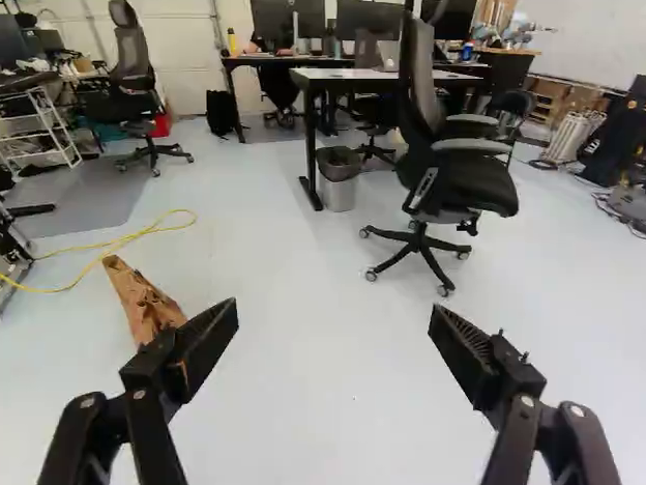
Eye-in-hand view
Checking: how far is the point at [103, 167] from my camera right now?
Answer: Approximately 253.8 cm.
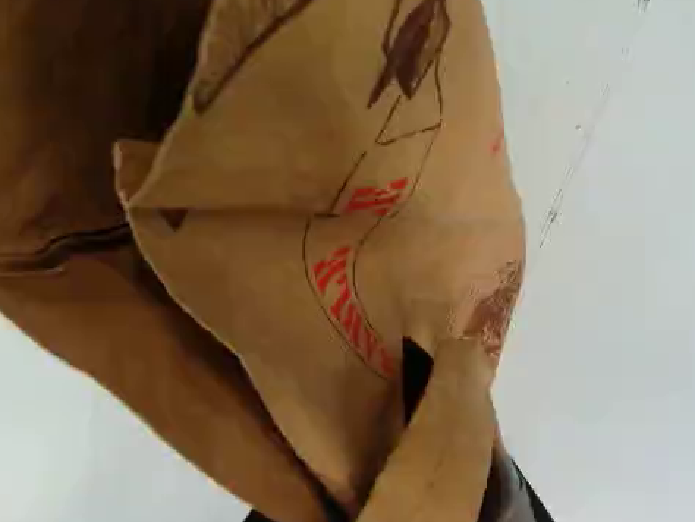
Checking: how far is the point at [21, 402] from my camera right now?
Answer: Approximately 64.8 cm.
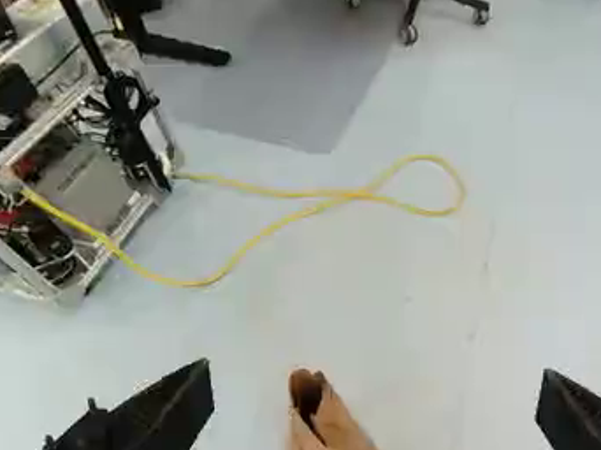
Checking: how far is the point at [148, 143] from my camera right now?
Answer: Approximately 121.6 cm.
